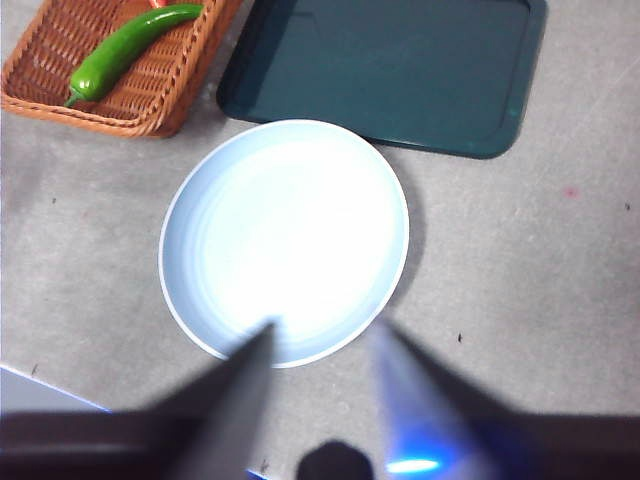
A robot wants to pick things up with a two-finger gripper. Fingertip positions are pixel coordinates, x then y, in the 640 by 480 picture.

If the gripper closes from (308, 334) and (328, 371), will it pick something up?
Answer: Yes

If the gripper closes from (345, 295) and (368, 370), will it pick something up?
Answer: Yes

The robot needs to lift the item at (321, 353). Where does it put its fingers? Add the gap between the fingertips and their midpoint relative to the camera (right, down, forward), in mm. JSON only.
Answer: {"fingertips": [[325, 325], [347, 366]], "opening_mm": 33, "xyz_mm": [6, 77, 325]}

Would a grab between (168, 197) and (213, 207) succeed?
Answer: Yes

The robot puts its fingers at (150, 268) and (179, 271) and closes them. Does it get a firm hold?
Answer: No

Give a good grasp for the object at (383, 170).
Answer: [[337, 168], [370, 136]]

